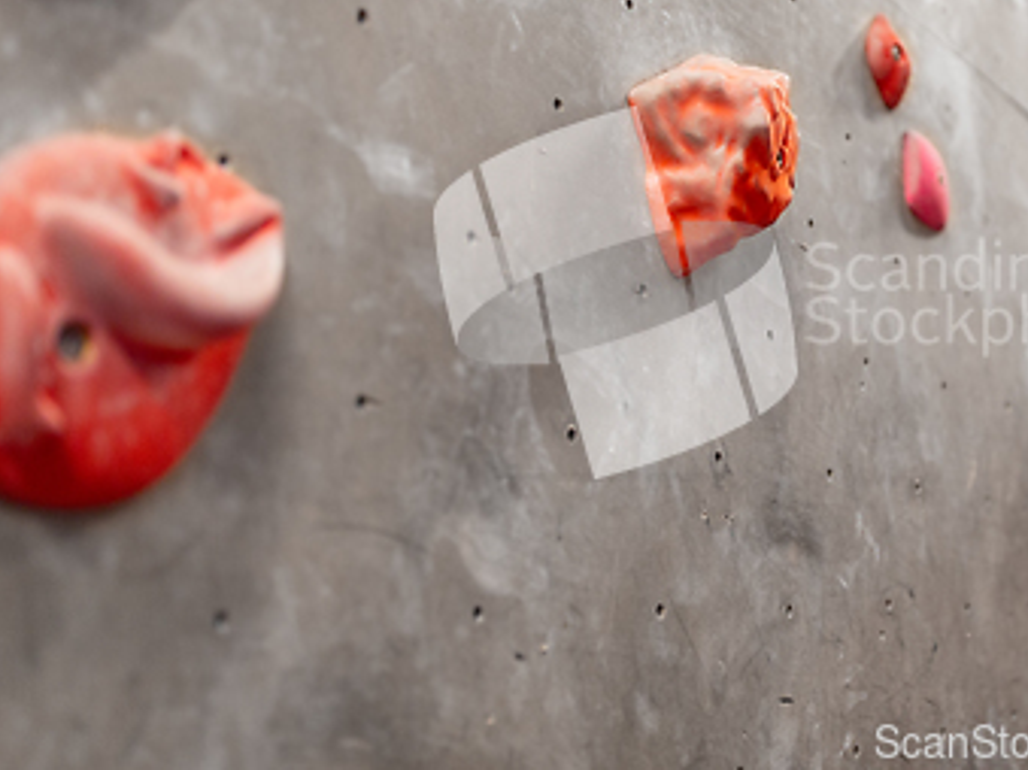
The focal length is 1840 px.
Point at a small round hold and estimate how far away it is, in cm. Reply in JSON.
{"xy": [886, 62], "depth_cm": 219.0}
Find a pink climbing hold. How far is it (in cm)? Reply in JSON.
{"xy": [926, 183], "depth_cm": 223.8}
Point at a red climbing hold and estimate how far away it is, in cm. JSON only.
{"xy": [714, 156], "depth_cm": 178.3}
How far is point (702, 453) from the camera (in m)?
1.81
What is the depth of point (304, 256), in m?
1.49
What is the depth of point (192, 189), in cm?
139.2
